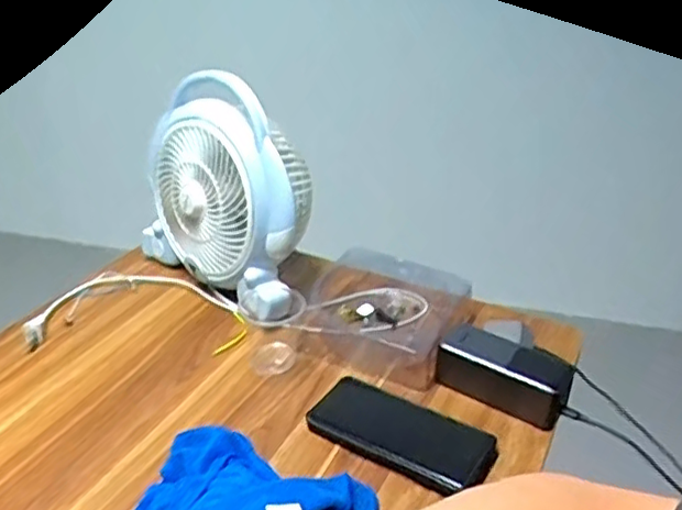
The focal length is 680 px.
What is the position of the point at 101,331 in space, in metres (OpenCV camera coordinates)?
(-0.281, 0.090, 0.798)

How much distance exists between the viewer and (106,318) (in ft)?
2.696

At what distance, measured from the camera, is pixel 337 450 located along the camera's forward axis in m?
0.638

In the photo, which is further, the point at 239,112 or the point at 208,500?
the point at 239,112

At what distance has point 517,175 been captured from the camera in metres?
0.562

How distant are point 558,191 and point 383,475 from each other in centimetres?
29.1

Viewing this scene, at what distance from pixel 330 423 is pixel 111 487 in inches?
8.04

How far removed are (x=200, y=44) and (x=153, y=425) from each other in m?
1.471

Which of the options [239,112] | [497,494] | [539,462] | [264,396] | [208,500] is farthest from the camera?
[239,112]

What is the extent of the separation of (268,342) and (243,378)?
0.057 m

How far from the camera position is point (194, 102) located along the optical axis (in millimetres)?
848

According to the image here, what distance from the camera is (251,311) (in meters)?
0.803

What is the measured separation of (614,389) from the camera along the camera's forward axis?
239.1 cm

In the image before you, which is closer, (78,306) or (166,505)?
(166,505)

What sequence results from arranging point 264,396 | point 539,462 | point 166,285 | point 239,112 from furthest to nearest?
point 166,285
point 239,112
point 264,396
point 539,462

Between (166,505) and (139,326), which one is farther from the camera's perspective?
(139,326)

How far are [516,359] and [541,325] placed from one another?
16.2 cm

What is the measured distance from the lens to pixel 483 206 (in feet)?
2.162

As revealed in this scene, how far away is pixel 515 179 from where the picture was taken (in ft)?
1.883

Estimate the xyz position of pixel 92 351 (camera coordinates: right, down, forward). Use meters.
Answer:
(-0.279, 0.108, 0.763)

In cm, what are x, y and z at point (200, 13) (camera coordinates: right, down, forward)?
(-38.5, -66.2, 186.3)

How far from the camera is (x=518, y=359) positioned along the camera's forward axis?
703 mm

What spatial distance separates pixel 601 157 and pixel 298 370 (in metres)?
0.417
